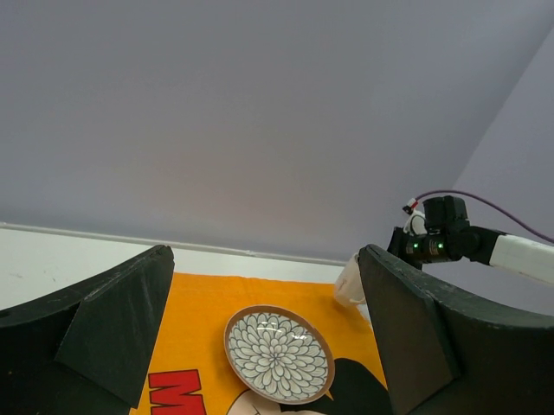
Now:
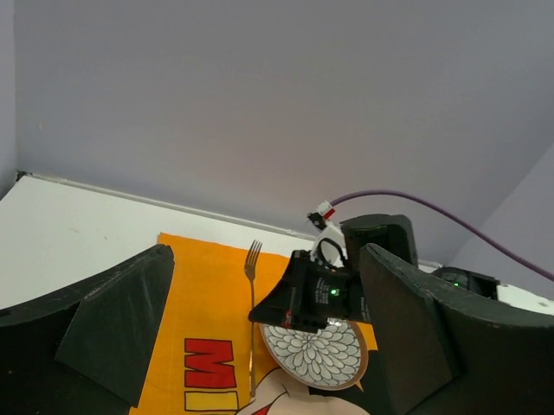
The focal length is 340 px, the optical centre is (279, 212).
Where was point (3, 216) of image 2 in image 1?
out of view
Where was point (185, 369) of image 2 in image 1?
[151, 406]
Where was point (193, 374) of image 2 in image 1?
[160, 410]
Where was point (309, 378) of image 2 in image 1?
[279, 395]
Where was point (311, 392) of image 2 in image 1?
[282, 409]
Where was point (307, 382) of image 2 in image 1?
[278, 399]
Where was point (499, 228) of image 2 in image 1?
hidden
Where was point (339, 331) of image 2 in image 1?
[305, 344]
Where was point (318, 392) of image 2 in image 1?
[289, 407]
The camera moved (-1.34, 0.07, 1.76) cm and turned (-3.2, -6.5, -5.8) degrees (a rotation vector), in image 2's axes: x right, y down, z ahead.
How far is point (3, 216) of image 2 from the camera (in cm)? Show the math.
Same point in image 1: out of view, so can't triangulate
Depth by eye ~ 56.7 cm
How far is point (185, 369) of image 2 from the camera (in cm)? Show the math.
Same point in image 1: (151, 406)
Lens distortion: small
Corrected for the turn = (151, 406) rotated by (3.2, 6.5, 5.8) degrees = (180, 364)
Shift in x = 180 - 185 = -5 px, too small to triangulate
Depth by eye ~ 47.4 cm
